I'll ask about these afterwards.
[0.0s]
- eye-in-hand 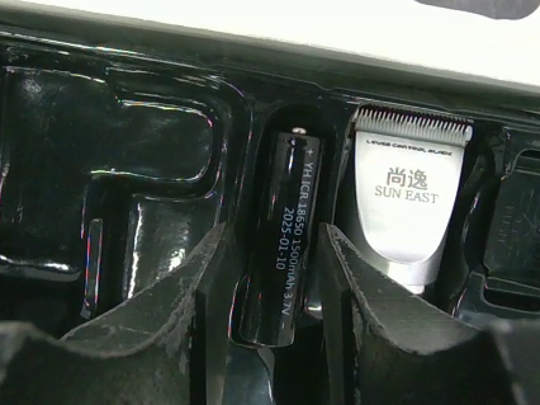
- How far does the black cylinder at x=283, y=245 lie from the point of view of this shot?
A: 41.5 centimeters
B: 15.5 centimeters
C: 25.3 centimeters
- B
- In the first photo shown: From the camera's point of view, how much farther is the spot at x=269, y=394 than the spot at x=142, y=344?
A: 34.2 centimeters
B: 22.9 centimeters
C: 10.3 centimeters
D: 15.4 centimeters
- C
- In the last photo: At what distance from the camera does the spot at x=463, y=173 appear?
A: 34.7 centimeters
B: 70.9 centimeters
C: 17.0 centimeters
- C
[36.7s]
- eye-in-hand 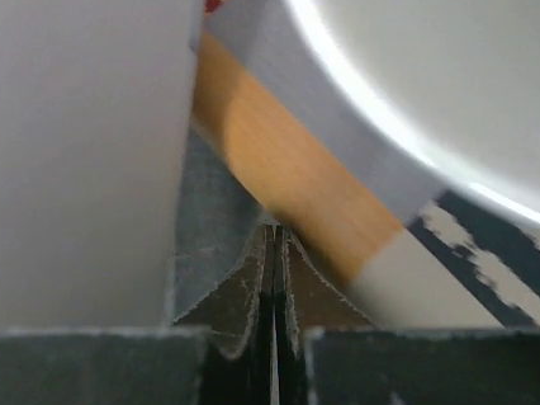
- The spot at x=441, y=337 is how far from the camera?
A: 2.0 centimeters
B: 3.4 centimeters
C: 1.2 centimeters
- B
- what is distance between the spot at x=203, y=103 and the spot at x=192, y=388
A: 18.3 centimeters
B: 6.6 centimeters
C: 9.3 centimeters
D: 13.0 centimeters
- D
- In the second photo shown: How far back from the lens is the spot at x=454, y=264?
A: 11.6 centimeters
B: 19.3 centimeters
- A
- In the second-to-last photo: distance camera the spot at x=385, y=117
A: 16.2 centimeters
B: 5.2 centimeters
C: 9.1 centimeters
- A
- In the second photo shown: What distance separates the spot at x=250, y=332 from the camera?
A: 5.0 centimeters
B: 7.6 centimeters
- B
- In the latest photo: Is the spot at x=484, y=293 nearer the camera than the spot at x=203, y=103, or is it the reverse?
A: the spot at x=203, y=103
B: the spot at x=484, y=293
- B
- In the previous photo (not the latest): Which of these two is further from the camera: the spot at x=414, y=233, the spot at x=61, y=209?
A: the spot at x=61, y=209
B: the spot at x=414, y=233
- A
